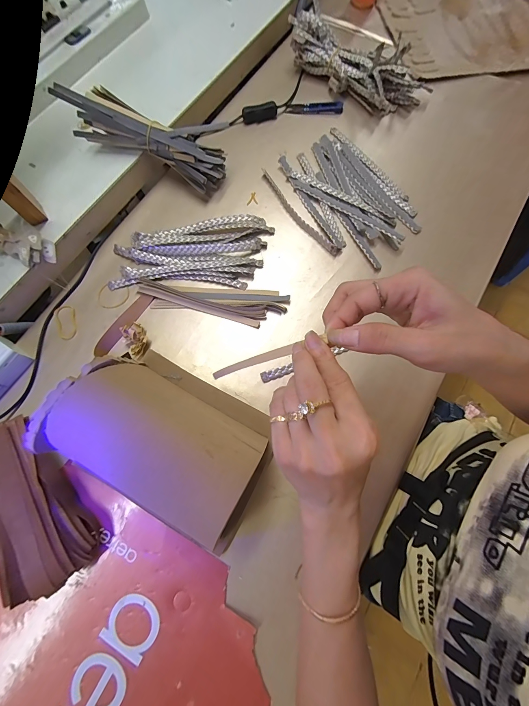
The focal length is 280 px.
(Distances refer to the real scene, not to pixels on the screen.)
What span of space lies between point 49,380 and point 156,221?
0.28 metres

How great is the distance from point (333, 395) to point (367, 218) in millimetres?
348

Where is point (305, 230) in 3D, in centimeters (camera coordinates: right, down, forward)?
(6.3, -18.8, 43.8)

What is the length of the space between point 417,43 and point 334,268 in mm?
512

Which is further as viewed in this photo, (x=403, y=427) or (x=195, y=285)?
(x=195, y=285)

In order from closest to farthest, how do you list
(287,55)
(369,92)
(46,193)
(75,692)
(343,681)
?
(343,681), (75,692), (46,193), (369,92), (287,55)

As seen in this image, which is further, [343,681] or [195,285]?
[195,285]

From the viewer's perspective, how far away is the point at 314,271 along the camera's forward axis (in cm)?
41.9

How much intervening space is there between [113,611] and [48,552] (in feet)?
0.32

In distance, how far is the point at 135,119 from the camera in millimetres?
411

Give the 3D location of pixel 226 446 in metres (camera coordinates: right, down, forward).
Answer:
(-0.036, 0.089, 0.271)

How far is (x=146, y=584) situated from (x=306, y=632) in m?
0.20

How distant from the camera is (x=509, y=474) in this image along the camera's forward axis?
213mm

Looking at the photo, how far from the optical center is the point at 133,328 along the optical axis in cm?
38.3

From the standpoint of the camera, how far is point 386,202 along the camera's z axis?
443 mm

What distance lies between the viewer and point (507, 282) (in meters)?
1.15

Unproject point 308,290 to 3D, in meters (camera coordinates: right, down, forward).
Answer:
(0.064, -0.090, 0.410)

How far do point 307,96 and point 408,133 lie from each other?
8.00 inches

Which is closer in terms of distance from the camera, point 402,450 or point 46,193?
point 402,450

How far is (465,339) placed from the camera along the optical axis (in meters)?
0.18

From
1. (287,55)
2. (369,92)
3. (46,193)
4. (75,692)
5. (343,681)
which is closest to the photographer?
(343,681)

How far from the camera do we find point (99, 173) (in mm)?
441

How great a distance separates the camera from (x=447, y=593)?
208 mm
